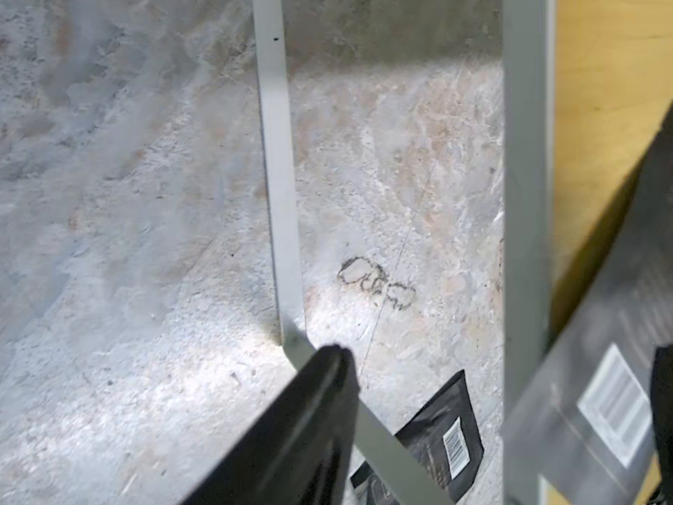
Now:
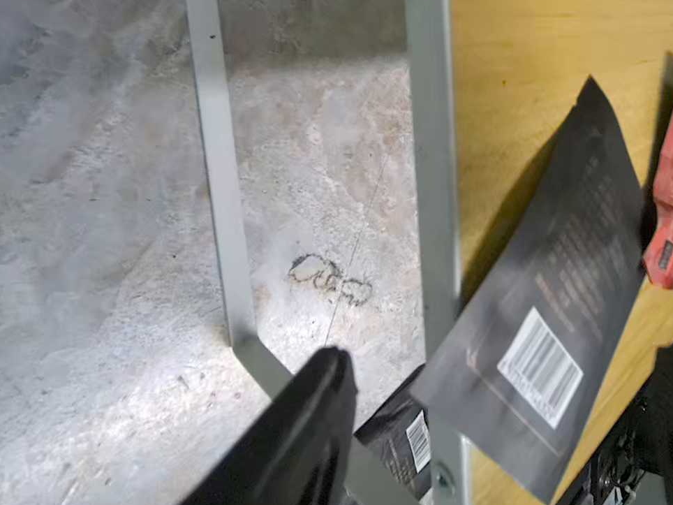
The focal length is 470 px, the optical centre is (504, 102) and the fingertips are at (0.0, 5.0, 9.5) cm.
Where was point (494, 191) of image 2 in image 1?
[583, 221]
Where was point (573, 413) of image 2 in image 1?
[643, 452]
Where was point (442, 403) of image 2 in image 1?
[525, 440]
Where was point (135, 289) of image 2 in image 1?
[196, 286]
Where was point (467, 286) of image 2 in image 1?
[555, 319]
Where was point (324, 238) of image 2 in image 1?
[373, 241]
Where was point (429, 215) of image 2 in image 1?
[516, 244]
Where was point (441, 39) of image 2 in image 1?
[542, 63]
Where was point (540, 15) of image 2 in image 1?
[633, 37]
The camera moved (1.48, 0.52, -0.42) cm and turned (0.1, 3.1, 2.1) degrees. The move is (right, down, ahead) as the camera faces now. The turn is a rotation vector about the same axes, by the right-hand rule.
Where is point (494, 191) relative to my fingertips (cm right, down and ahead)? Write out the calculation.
Match in image 1: (583, 221)
Lens distortion: small
Without the rotation = (583, 221) rotated by (-0.1, -3.1, -2.1) degrees = (561, 218)
Shift in x = 561 - 494 = 67 px
Pixels from centre = 561 - 504 = 57 px
Depth = (focal length · move right - pixels from centre · move ahead) / shift = (470 · 1.48 - 57 · (-0.42)) / 67 = (695.6 - (-23.94)) / 67 = 719.54 / 67 = 10.7 cm
Right of the camera = (x - centre x) · depth / focal length = (494 - 504) · 10.7 / 470 = -0.2 cm
Down from the camera = (y - centre y) · depth / focal length = (191 - 102) · 10.7 / 470 = 2.0 cm
From the fingertips = (right, down, depth) - fingertips = (-0.2, 2.0, 10.7) - (0.0, 5.0, 9.5) = (-0.2, -3.0, 1.2) cm
Between the fingers? no
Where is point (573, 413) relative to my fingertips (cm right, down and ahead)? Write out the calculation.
Match in image 1: (643, 452)
Lens distortion: small
Without the rotation = (643, 452) rotated by (-0.1, -3.1, -2.1) degrees = (628, 443)
Shift in x = 628 - 573 = 55 px
Pixels from centre = 628 - 504 = 124 px
Depth = (focal length · move right - pixels from centre · move ahead) / shift = (470 · 1.48 - 124 · (-0.42)) / 55 = (695.6 - (-52.08)) / 55 = 747.68 / 55 = 13.6 cm
Right of the camera ≈ 2.0 cm
Down from the camera ≈ 8.4 cm
From the fingertips = (right, down, depth) - fingertips = (2.0, 8.4, 13.6) - (0.0, 5.0, 9.5) = (2.0, 3.4, 4.1) cm
Between the fingers? no
